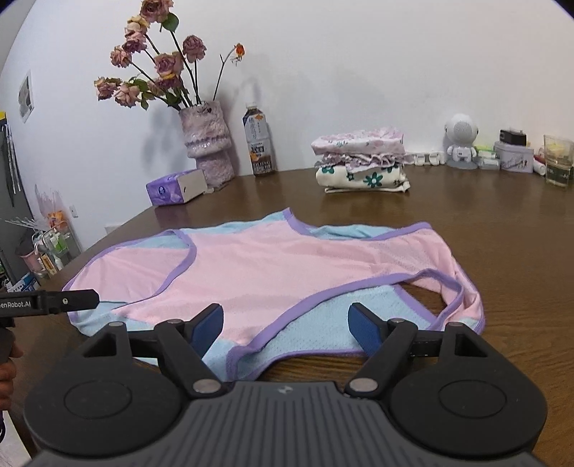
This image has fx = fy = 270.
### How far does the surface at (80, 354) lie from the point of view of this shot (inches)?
2.3 in

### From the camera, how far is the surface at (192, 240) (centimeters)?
39.9 cm

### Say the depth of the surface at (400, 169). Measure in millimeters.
439 mm

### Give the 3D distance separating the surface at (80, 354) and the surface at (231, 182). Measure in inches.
28.3 in

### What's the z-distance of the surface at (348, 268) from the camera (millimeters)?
270 mm

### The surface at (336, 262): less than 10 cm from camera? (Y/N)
N

